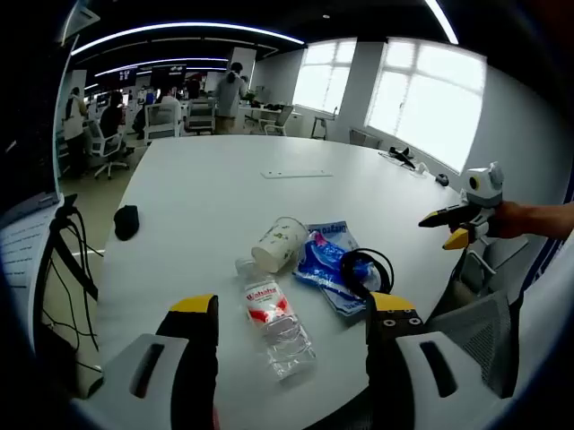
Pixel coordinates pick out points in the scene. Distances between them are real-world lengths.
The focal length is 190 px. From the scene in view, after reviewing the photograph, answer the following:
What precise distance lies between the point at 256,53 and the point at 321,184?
6.87m

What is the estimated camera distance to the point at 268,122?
120.49 inches

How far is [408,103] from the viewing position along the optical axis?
6.871 feet

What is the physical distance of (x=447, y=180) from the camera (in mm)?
1318

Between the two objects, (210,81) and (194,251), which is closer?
(194,251)

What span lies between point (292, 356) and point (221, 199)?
14.93 inches

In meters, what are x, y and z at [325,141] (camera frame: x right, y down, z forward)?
(0.240, -0.527, 1.310)

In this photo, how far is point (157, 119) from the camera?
1735mm

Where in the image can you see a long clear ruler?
(296, 175)

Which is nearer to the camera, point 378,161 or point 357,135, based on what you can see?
point 378,161

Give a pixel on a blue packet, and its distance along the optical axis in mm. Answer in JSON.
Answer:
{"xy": [325, 260], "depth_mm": 308}

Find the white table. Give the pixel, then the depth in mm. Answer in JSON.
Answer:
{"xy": [224, 179], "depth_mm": 532}

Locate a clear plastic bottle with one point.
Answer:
(273, 324)

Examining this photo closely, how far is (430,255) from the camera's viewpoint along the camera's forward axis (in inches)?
16.51

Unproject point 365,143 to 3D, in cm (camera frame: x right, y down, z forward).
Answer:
(100.6, -96.2, 234.9)

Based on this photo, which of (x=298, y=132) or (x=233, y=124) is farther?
(x=298, y=132)

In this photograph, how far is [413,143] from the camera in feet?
7.27

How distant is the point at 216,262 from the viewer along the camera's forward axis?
0.951 ft

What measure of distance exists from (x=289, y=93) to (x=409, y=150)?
415.4cm

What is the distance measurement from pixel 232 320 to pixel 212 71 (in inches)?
275.03

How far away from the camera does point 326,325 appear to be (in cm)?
23.6

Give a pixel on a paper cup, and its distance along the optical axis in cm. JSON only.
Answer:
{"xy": [279, 244], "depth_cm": 28.1}
